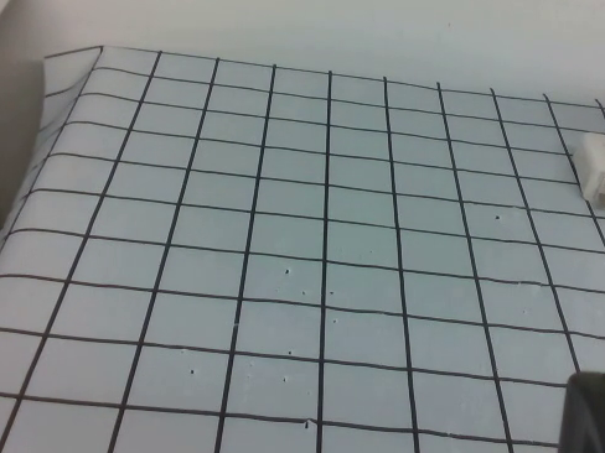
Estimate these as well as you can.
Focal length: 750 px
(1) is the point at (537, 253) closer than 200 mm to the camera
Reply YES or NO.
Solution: NO
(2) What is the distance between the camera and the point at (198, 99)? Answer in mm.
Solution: About 630 mm
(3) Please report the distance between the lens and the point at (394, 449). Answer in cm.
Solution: About 37 cm
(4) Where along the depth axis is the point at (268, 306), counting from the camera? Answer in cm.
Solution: About 45 cm
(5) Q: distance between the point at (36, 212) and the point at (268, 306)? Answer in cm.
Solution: About 17 cm
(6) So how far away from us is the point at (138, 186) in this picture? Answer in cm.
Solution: About 53 cm
